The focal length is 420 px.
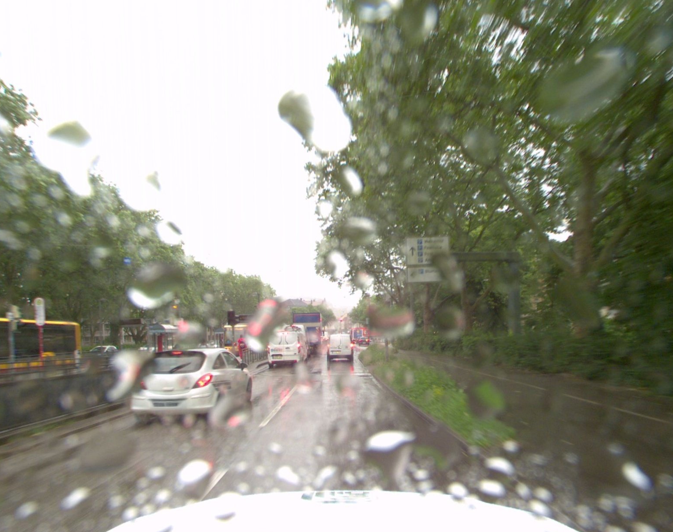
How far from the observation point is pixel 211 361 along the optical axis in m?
8.27

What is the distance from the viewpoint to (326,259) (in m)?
37.1

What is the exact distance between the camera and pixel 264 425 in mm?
7534

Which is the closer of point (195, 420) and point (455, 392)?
point (195, 420)

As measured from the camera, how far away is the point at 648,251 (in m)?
10.2

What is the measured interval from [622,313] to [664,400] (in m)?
2.60

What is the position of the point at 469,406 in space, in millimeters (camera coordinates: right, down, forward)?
(2405, 2515, 7413)

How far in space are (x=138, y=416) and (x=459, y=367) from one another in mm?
13637

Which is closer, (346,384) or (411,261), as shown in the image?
(411,261)

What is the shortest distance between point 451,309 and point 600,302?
25.6ft

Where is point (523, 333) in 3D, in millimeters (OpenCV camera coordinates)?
(6590, 2392, 14784)

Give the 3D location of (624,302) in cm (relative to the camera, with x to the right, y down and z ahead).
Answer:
(651, 85, 965)

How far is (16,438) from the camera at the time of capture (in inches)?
246

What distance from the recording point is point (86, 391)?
8.22m

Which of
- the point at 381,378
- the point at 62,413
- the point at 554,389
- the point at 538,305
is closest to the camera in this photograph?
the point at 62,413

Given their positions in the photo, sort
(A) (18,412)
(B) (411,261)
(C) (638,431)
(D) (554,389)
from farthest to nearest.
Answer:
1. (B) (411,261)
2. (D) (554,389)
3. (A) (18,412)
4. (C) (638,431)

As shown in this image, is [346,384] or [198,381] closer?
[198,381]

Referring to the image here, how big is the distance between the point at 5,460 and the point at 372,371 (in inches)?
582

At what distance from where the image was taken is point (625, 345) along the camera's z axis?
407 inches

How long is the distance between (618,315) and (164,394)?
10.4m

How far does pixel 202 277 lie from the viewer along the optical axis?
75.4m

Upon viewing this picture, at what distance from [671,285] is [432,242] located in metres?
9.32

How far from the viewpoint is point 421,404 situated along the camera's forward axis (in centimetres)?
866
